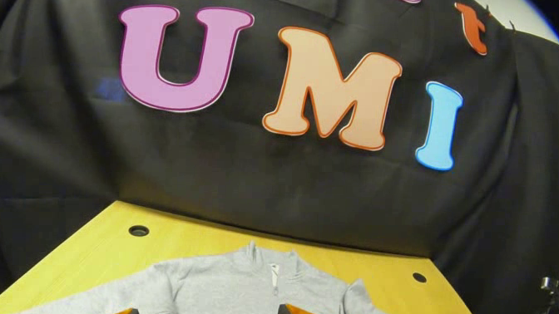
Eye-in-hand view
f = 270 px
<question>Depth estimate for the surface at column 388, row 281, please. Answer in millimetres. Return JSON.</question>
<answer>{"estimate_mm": 602}</answer>
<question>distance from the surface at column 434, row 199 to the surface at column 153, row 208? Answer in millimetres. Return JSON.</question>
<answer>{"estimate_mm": 833}</answer>
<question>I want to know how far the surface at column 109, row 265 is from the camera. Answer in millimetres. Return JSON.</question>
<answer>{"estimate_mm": 412}</answer>
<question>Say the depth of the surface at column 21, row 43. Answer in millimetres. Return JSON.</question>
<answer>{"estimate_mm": 391}</answer>
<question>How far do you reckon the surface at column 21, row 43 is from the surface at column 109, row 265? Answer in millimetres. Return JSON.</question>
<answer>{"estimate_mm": 706}</answer>
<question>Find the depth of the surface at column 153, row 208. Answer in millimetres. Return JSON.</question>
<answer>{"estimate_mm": 682}</answer>
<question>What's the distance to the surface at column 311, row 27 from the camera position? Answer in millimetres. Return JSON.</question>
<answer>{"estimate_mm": 558}</answer>
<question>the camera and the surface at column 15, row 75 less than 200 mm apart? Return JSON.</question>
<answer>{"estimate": false}</answer>
